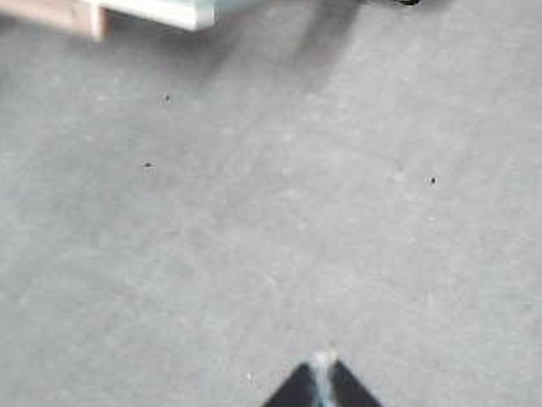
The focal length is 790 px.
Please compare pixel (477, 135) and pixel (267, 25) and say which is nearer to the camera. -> Pixel (477, 135)
